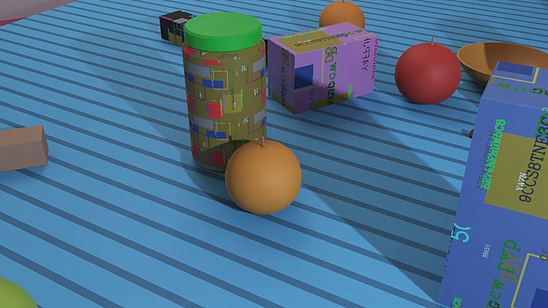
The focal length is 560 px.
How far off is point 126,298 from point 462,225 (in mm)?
246

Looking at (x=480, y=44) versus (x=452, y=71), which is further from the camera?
(x=480, y=44)

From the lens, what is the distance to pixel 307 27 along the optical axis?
92.8cm

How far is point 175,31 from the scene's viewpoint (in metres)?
0.851

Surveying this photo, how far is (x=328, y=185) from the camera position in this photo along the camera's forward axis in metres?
0.539

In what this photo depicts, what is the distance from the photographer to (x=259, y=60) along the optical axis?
507mm

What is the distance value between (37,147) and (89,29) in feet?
1.379

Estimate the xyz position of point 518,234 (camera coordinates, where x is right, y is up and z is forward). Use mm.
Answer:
(155, -51, 352)

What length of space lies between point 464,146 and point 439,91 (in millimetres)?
80

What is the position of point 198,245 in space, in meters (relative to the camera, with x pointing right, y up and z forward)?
(-0.063, -0.077, 0.465)

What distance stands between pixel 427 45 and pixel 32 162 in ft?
1.502

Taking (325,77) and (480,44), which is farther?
(480,44)

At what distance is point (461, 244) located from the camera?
0.375 metres

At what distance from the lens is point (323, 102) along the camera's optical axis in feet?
2.223

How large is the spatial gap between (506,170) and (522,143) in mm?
21

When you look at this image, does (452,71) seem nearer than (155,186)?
No

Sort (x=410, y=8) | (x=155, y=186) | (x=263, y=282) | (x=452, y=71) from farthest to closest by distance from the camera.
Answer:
(x=410, y=8), (x=452, y=71), (x=155, y=186), (x=263, y=282)

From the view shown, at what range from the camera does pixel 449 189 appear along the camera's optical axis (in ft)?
1.746

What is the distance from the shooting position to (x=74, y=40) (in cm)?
88.0

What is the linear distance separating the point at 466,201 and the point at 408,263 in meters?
0.106

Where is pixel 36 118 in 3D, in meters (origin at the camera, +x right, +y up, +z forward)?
(-0.280, 0.041, 0.656)

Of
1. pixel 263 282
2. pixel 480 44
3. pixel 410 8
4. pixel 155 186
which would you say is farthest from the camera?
pixel 410 8

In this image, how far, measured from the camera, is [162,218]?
0.496 m
